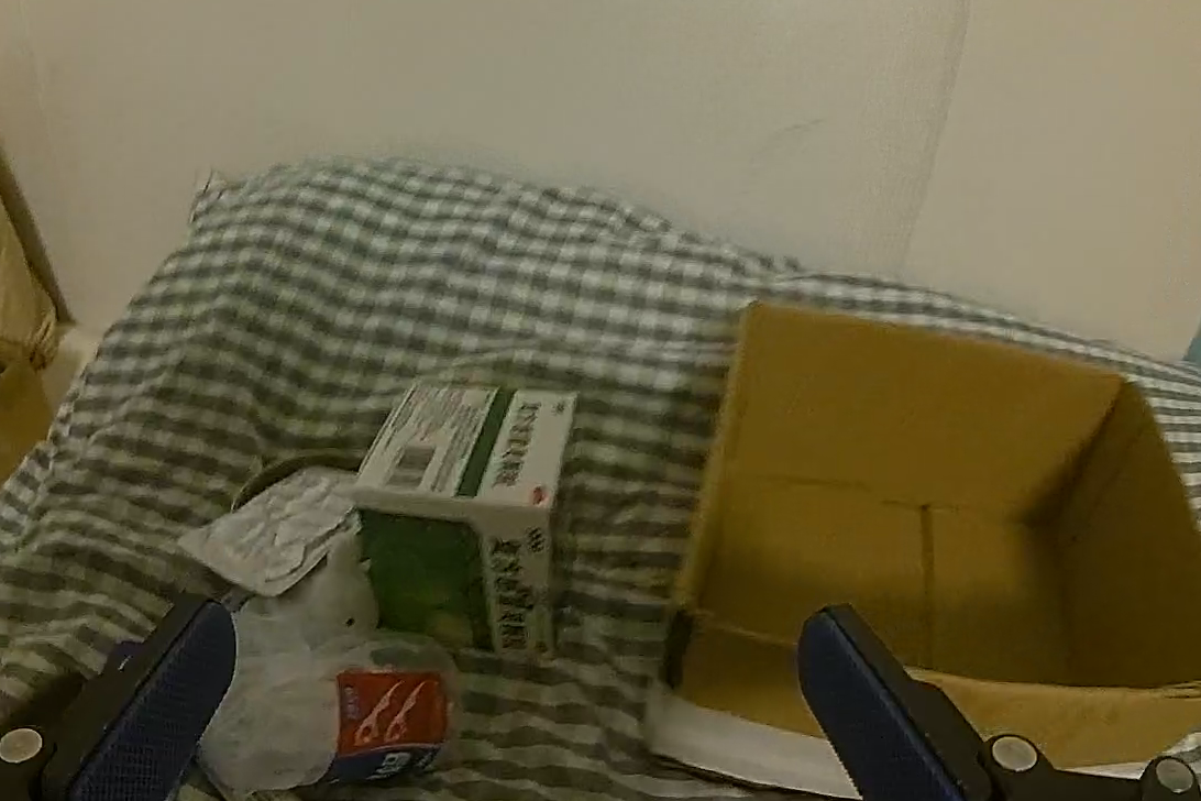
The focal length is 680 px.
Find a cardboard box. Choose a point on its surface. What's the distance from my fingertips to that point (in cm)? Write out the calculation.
Where the fingertips would meet: pixel (526, 592), depth ≈ 12.9 cm
Cardboard box: pixel (455, 485), depth ≈ 24.2 cm
Forward = object depth − fingertip depth = 24.2 − 12.9 = 11.3 cm
Right of the fingertips ≈ -2.5 cm
Down from the fingertips ≈ -0.7 cm
Distance = √(forward² + right² + down²) = √(11.3² + (-2.5)² + (-0.7)²) = 11.6 cm
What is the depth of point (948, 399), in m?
0.284
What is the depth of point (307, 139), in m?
0.489
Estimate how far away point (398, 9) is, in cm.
40.8
